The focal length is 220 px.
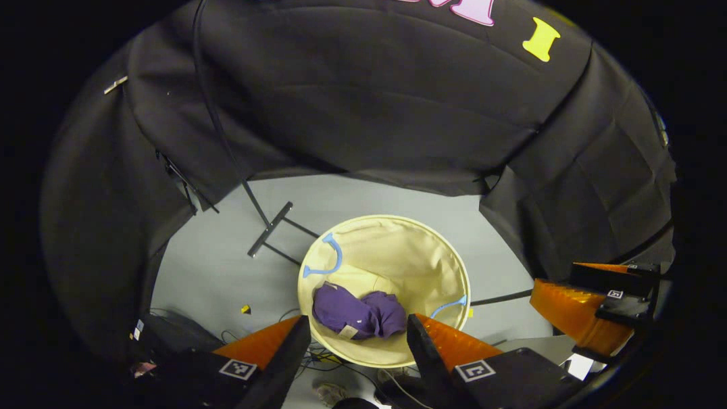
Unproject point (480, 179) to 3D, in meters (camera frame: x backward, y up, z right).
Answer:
(-1.074, 0.168, 0.647)

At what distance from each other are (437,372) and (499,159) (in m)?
1.080

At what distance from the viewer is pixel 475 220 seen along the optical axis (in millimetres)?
1029

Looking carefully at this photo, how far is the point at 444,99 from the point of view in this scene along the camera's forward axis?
60.2cm

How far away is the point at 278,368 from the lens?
0.063 meters

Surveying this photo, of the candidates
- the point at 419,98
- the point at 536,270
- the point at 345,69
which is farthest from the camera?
the point at 536,270

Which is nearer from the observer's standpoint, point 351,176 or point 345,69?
point 345,69

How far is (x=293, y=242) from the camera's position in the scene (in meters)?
0.816

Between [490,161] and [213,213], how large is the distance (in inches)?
53.27

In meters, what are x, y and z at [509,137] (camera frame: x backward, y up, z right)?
(-0.745, 0.344, 0.635)

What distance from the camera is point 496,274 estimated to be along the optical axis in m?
0.903

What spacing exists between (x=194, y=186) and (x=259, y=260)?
0.614 metres

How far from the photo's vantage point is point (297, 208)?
2.931ft

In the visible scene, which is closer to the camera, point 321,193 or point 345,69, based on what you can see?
point 345,69

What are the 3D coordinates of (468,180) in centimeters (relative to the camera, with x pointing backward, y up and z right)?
(-105.5, 15.1, 56.0)

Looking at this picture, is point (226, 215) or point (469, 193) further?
point (469, 193)

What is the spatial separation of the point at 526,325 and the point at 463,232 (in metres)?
0.739

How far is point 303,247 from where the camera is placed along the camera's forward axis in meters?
0.807

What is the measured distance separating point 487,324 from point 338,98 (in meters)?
1.222

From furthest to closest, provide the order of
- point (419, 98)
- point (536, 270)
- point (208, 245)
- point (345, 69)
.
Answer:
1. point (536, 270)
2. point (208, 245)
3. point (419, 98)
4. point (345, 69)

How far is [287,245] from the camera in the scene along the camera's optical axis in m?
0.805

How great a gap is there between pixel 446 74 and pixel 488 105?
22.6 centimetres

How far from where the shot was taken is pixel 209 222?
0.825 m
